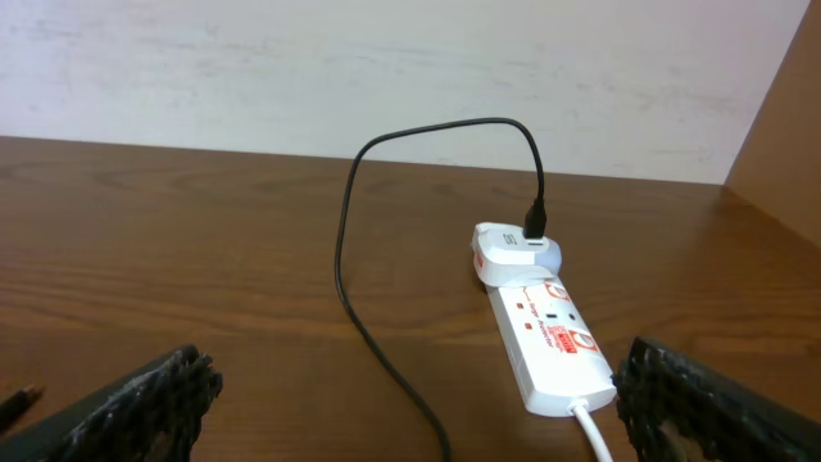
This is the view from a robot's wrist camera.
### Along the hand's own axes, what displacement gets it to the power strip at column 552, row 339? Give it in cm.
right 10.3cm, down 12.4cm, forward 16.6cm

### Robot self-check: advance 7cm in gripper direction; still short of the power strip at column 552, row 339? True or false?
true

